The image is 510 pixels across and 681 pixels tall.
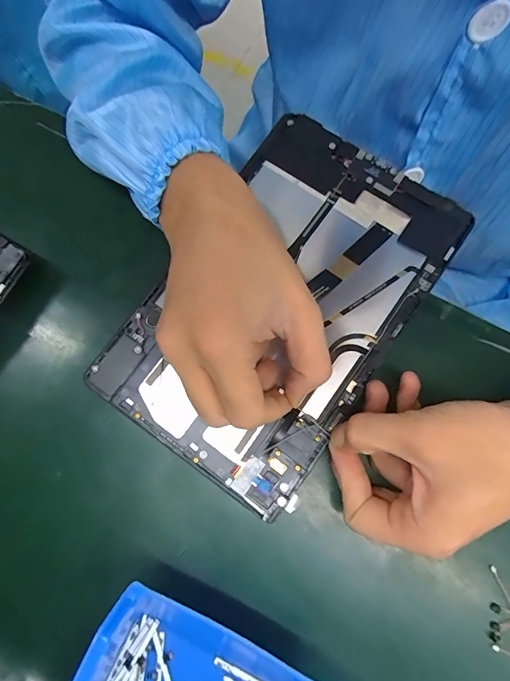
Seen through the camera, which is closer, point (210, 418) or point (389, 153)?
point (210, 418)

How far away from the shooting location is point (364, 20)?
0.805 feet

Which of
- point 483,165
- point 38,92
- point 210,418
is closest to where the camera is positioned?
point 210,418

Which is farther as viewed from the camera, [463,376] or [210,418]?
[463,376]

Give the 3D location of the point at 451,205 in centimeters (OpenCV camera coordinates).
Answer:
(13.3, -9.2, 27.5)

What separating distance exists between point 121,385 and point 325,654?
0.208 metres

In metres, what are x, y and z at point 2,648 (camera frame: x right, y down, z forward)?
(-0.159, 0.193, 0.254)

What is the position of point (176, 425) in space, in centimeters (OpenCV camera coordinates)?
(-5.0, 5.4, 25.5)

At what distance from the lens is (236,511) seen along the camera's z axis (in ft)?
0.885

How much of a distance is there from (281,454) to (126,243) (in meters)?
0.192

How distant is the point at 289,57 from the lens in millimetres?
294

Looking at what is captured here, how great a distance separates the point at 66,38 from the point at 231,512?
0.329m

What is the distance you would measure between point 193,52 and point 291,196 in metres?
0.142

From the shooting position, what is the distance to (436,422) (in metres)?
0.197

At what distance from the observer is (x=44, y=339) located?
0.286 m

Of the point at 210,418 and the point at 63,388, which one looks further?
the point at 63,388

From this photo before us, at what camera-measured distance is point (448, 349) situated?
28.9cm

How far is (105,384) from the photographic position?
25.7cm

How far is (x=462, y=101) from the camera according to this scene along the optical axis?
0.787ft

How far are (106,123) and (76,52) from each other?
0.084 metres

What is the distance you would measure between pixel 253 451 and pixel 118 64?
0.248 meters

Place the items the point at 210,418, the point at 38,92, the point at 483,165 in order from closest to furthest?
the point at 210,418, the point at 483,165, the point at 38,92

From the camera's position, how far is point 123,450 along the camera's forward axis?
0.940ft
